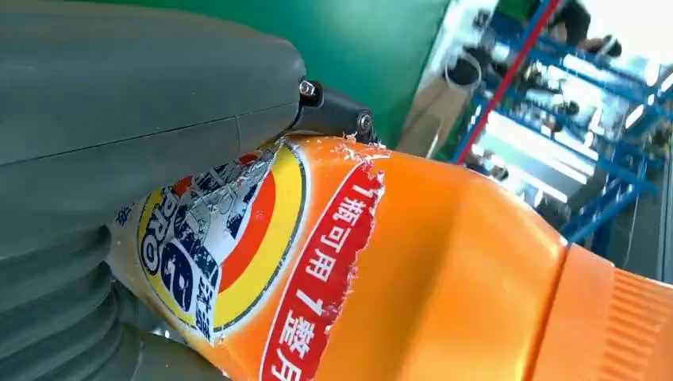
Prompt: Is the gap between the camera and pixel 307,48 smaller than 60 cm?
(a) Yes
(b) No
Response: a

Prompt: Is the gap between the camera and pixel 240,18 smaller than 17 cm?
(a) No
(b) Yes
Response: a

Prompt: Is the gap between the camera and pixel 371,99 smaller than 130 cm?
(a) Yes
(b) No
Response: a

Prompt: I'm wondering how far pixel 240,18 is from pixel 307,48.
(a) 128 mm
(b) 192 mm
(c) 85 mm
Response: a

